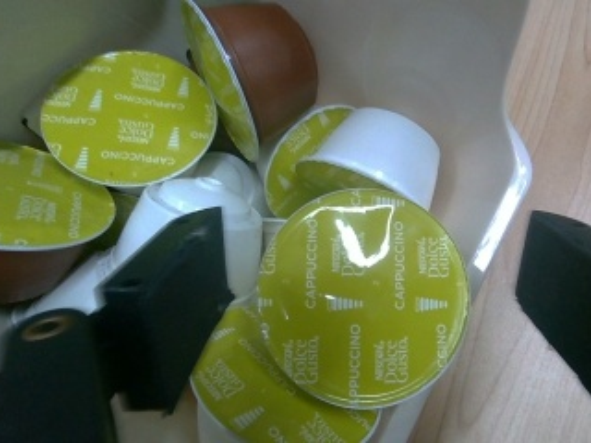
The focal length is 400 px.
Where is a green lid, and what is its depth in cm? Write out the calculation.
Position in the image: (364, 288)
Endpoints: (362, 191), (362, 407)
Apparent span = 407 - 191 = 216 px
Actual span ~ 5.1 cm
Depth = focal length * actual span / apparent span = 400 * 5.1 / 216 = 9.4 cm
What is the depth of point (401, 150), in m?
0.127
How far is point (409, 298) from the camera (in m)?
0.087
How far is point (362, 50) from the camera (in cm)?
13.1
